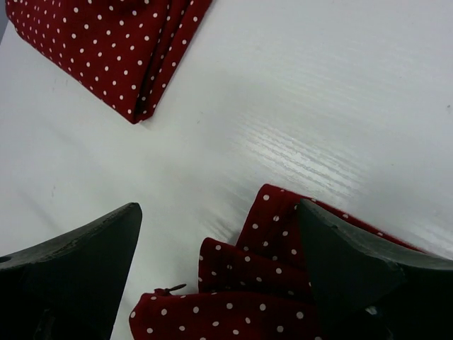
[request] which way to nudge the arm for the cloth at <123, 47>, left or right
Reply in plain English.
[reply] My answer: left.
[request] what depth is the cloth at <123, 47> at
Give it in centimetres. Reply in plain English.
[reply] Approximately 21.2 cm.
